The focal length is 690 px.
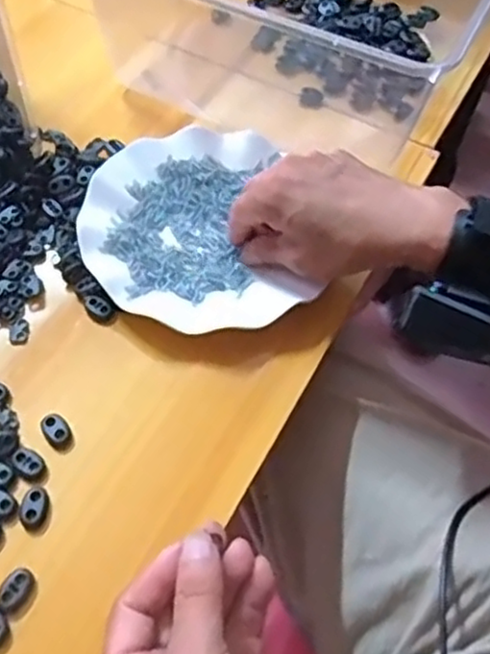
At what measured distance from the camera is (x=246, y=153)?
1.752 feet

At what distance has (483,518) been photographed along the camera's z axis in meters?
0.469

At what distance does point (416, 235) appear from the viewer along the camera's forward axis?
1.320 feet

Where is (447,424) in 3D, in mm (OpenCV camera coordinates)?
(140, 65, 509)

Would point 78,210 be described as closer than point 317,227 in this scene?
No

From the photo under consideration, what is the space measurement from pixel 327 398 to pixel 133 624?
0.210m

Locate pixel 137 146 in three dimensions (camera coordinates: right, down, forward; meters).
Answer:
(-0.085, -0.143, 0.524)

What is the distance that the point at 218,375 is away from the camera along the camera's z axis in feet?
1.483

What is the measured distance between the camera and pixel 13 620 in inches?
14.76

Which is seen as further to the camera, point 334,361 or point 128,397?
point 334,361

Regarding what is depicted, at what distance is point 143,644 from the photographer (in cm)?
34.2

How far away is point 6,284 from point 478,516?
1.129 ft

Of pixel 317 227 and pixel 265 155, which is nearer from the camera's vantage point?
pixel 317 227

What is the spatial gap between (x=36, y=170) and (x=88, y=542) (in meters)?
0.273

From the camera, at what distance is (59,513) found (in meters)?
0.404

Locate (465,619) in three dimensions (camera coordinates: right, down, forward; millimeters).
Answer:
(130, 172, 457)

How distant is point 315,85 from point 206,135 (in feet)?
0.446

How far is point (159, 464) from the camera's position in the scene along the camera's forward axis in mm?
427

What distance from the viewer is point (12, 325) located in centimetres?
45.9

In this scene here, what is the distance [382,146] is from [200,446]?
0.304 meters

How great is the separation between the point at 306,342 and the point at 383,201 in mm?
106
